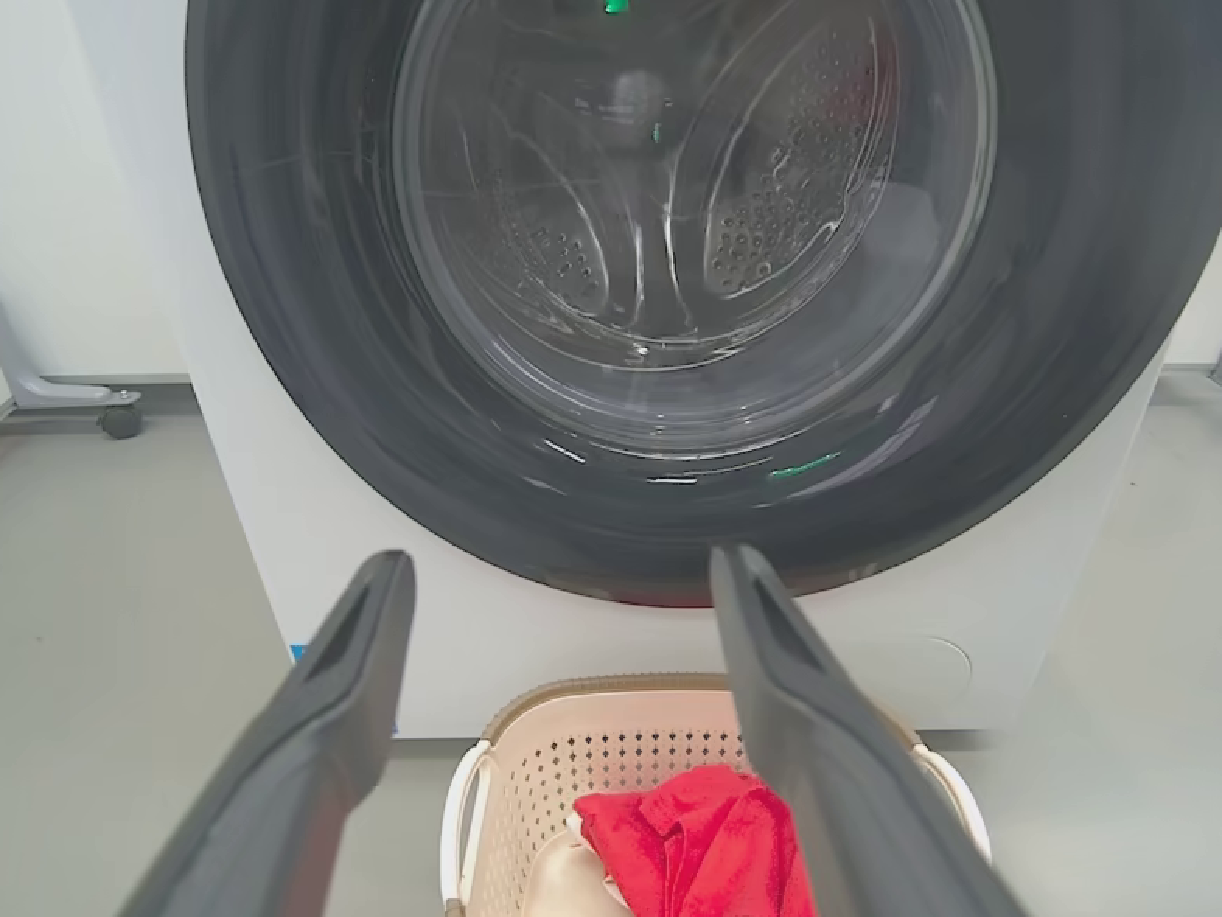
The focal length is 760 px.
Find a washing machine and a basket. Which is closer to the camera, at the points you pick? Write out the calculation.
Washing machine: pixel (678, 199), depth ≈ 38.7 cm
Basket: pixel (594, 735), depth ≈ 48.4 cm
Comparison: 38.7 < 48.4
Closer: washing machine
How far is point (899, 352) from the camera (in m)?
0.375
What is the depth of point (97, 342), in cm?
106.1
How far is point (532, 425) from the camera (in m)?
0.405
